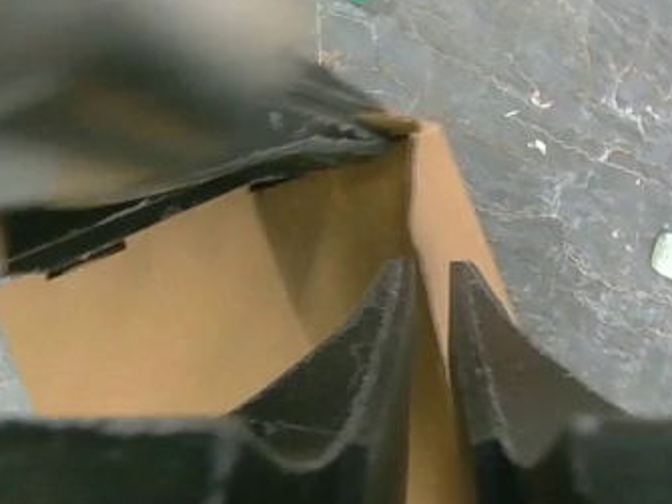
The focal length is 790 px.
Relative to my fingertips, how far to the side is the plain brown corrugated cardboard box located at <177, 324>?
6.4 centimeters left
